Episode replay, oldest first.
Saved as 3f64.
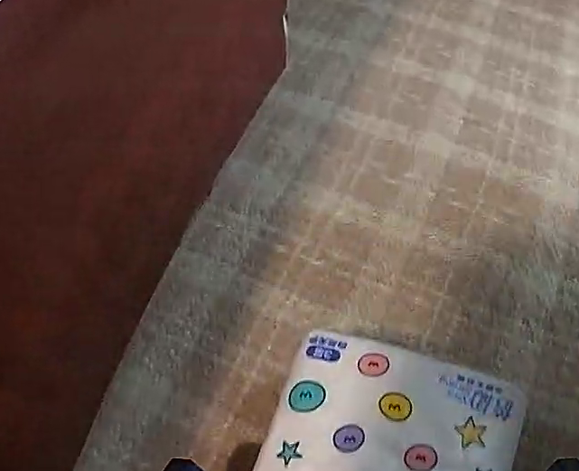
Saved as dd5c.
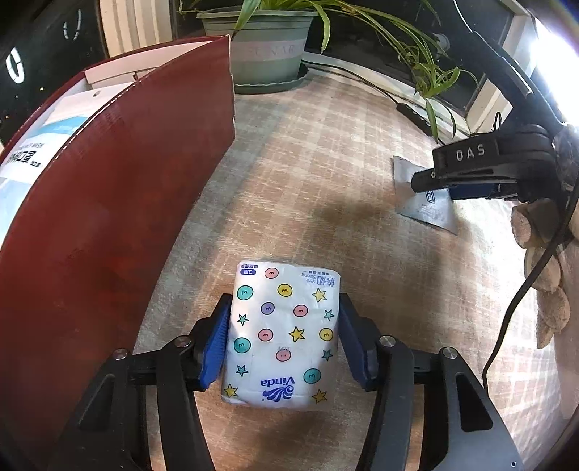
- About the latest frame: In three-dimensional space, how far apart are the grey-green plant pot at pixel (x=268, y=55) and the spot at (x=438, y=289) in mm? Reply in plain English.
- The direct distance between the grey-green plant pot at pixel (x=268, y=55) and the spot at (x=438, y=289) works out to 291 millimetres.
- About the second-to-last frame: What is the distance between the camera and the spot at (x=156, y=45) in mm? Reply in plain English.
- Looking through the camera, the spot at (x=156, y=45) is about 129 millimetres away.
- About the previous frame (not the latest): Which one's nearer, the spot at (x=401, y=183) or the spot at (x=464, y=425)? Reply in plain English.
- Looking at the spot at (x=401, y=183) and the spot at (x=464, y=425), the camera sits closer to the spot at (x=464, y=425).
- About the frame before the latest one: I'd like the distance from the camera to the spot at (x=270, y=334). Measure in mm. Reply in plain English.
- Looking through the camera, the spot at (x=270, y=334) is about 153 millimetres away.
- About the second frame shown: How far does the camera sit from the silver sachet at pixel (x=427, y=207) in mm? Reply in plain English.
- Relative to the camera, the silver sachet at pixel (x=427, y=207) sits at a depth of 175 millimetres.
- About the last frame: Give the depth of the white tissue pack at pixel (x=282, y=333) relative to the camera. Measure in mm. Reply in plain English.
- The white tissue pack at pixel (x=282, y=333) appears at a camera distance of 93 millimetres.
